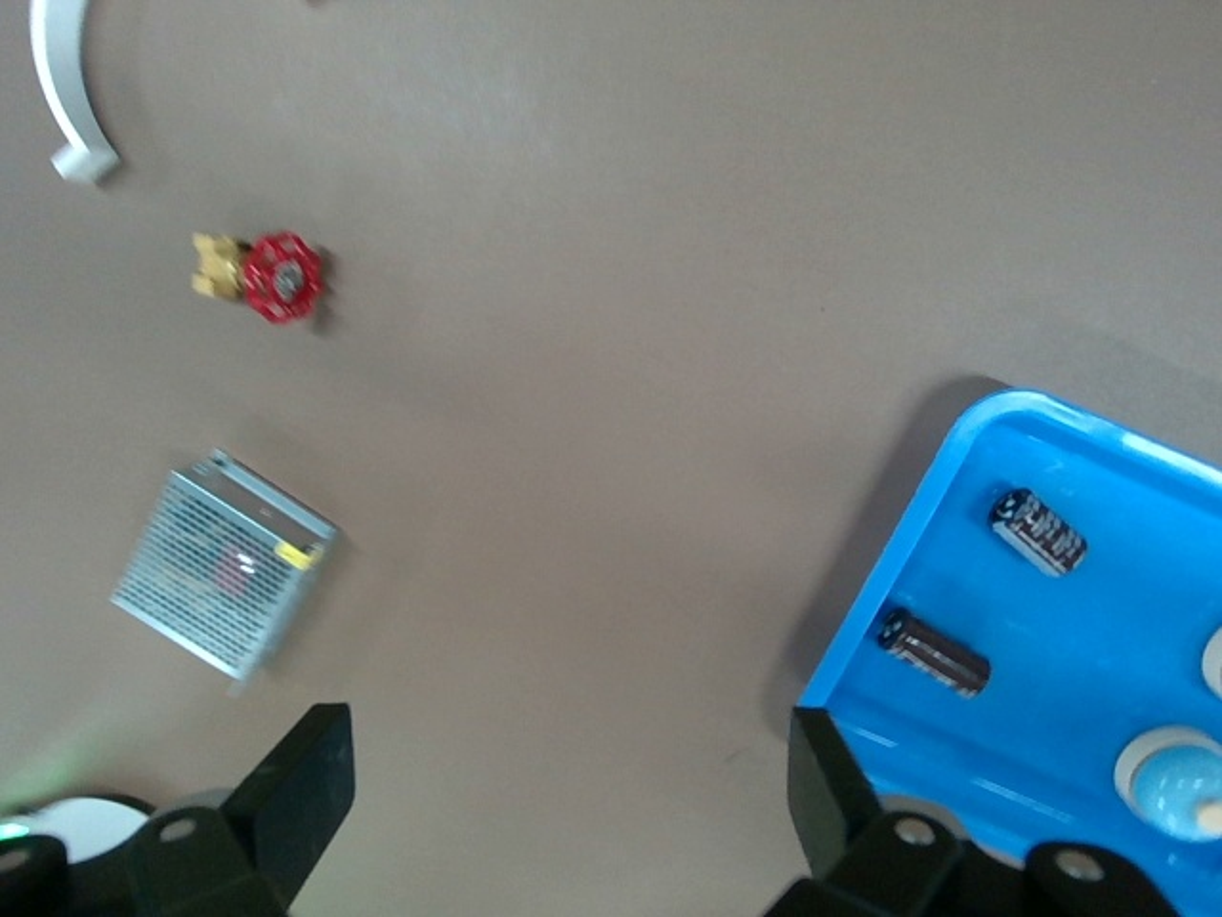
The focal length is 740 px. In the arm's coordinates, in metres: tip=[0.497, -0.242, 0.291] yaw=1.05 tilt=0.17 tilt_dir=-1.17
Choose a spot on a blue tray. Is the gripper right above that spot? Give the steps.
Blue tray: pixel (993, 440)
Going straight down, the gripper lands at: (649, 459)
Gap right in the image ≈ 0.200 m
Gap up in the image ≈ 0.013 m
Image right, in the arm's axes = (cos(yaw), sin(yaw)) = (cos(1.05), sin(1.05)) = (0.498, 0.867)
Image up, in the arm's axes = (-sin(yaw), cos(yaw)) = (-0.867, 0.498)
Move = gap right * image right + gap up * image up = 0.200 * (0.498, 0.867) + 0.013 * (-0.867, 0.498) = (0.088, 0.180) m
New position = tip + move = (0.497, -0.242) + (0.088, 0.180) = (0.585, -0.062) m
Distance to move = sqrt(0.088^2 + 0.180^2) = 0.200 m
Lined up (within 0.02 m)? 0.200 >= 0.02, so no
